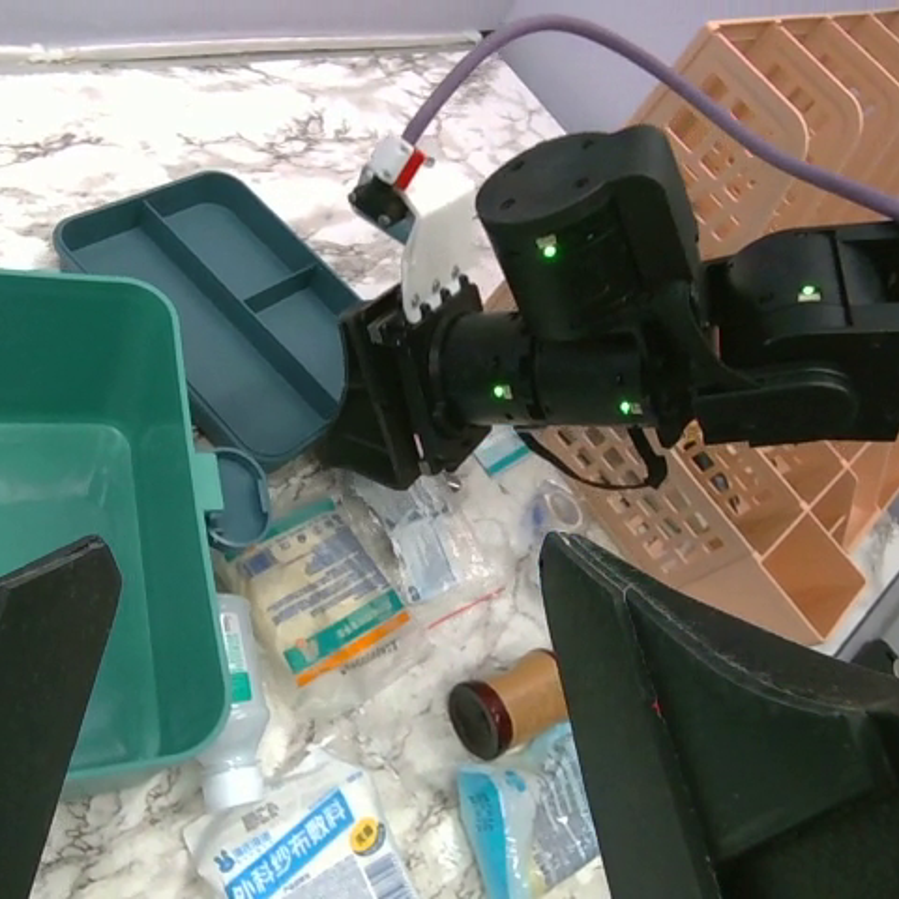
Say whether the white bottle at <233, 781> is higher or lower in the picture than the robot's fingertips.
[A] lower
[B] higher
A
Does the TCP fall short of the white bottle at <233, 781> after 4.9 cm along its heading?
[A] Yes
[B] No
B
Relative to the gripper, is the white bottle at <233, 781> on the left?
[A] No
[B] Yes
B
